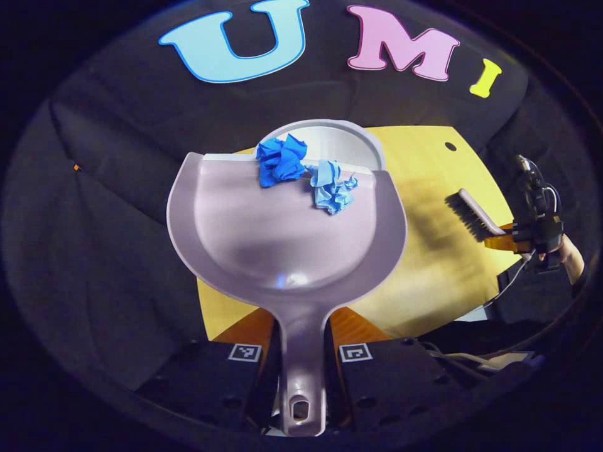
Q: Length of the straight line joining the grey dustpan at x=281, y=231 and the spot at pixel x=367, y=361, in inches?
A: 4.3
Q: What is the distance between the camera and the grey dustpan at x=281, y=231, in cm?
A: 14.6
